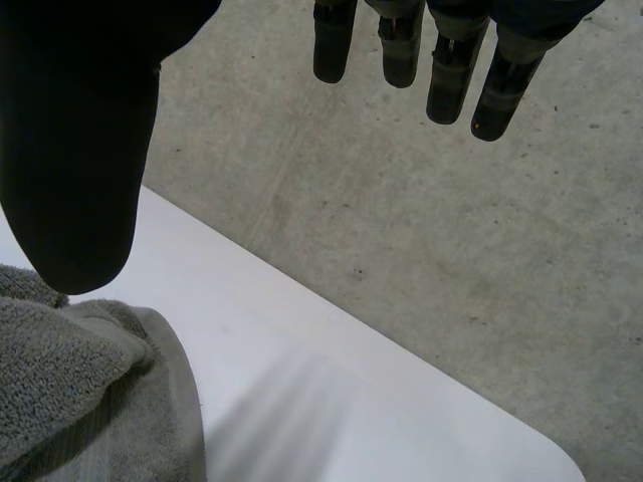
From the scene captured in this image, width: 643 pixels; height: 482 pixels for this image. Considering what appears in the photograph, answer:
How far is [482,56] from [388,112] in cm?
15.9

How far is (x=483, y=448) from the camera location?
541mm

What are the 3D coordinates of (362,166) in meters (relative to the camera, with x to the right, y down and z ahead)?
(0.074, -0.121, 0.669)

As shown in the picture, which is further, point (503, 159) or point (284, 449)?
point (503, 159)

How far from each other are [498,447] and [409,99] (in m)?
0.54

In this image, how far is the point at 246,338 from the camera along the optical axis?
496 mm

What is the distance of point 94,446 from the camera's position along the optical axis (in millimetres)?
289

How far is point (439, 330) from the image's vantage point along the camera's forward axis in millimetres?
673

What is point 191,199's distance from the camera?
77.8 cm

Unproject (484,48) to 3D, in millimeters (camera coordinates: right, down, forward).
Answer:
(249, -282, 586)

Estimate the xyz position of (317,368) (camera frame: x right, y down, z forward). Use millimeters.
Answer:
(0, 170, 515)

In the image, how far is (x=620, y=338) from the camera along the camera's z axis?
594 millimetres

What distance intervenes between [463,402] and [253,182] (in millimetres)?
516

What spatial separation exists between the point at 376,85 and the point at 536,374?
53.6cm

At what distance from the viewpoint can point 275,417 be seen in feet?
1.33

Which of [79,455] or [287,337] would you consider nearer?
[79,455]

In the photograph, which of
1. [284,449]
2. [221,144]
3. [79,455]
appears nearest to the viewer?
[79,455]

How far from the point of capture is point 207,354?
43.4cm

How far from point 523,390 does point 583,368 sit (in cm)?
9.5

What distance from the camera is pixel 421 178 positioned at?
25.34 inches

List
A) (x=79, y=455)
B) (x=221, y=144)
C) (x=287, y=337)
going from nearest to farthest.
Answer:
(x=79, y=455)
(x=287, y=337)
(x=221, y=144)

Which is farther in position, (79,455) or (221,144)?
(221,144)

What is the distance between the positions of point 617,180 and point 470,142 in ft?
0.69
